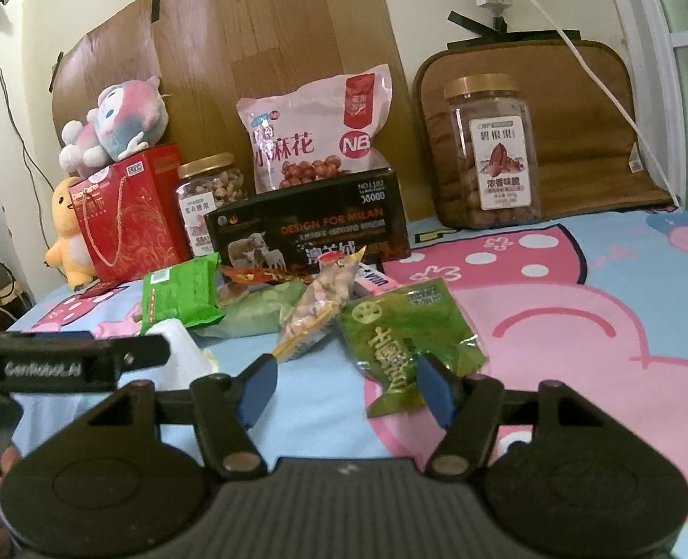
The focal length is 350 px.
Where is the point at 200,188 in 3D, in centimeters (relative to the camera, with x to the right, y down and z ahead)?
(-19.9, -12.6, 44.9)

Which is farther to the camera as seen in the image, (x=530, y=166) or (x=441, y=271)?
(x=530, y=166)

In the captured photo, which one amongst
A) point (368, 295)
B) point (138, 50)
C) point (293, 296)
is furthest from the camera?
point (138, 50)

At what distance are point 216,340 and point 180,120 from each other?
462 millimetres

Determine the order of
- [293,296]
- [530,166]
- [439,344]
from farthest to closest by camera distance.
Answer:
[530,166] > [293,296] > [439,344]

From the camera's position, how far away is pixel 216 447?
0.199ft

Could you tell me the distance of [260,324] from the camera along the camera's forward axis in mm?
246

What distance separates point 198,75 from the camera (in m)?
0.49

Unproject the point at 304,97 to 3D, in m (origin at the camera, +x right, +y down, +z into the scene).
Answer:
(-0.057, -0.259, 0.454)

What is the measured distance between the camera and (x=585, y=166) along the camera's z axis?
423 mm

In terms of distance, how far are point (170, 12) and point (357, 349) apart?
65.5 centimetres

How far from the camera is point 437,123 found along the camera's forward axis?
1.503 feet

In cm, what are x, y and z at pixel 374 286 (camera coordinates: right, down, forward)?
(2.0, 0.5, 23.7)

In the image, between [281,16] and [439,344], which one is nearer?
[439,344]

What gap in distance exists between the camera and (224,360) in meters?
0.23

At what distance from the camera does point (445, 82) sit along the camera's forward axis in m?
0.43

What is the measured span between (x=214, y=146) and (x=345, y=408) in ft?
1.70

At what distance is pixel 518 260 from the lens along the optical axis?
270mm

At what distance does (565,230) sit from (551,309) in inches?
6.05

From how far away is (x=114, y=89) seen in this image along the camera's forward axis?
1.474ft

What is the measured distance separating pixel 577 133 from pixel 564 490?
543 millimetres

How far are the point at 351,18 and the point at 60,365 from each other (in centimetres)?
54.2

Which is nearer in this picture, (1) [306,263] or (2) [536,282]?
(2) [536,282]
